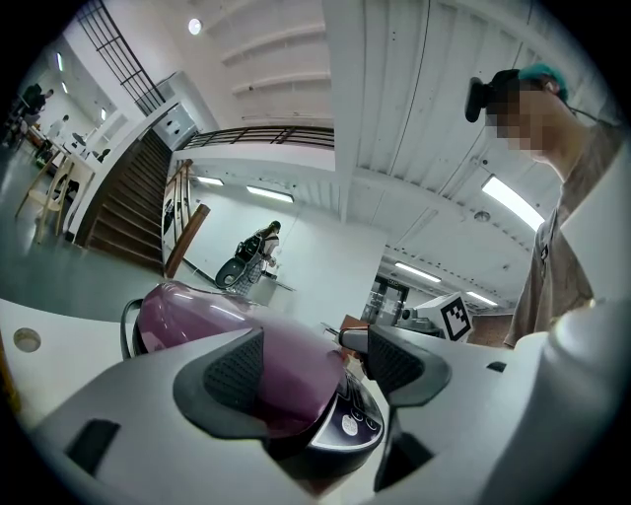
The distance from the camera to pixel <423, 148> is 1.21 m.
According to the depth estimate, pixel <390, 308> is 4.85 m from the camera.
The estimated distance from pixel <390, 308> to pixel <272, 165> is 5.50 m.
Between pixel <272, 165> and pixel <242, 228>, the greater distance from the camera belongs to pixel <242, 228>.
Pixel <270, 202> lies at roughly 3.47 m from the camera.
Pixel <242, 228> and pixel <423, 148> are 3.66 m apart.
